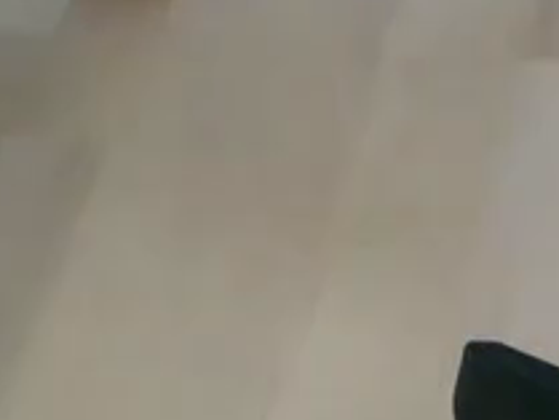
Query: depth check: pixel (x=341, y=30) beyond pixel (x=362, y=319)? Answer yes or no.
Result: yes
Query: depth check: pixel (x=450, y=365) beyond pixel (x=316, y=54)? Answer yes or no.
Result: no
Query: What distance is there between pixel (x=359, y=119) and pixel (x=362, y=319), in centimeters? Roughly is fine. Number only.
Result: 8
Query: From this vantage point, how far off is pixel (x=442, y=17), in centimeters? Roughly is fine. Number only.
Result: 34
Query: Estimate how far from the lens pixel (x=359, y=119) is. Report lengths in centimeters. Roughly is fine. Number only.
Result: 32
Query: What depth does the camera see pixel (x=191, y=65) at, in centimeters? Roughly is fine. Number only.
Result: 35
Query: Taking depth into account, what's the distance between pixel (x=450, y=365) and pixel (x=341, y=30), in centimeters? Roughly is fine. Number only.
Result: 14
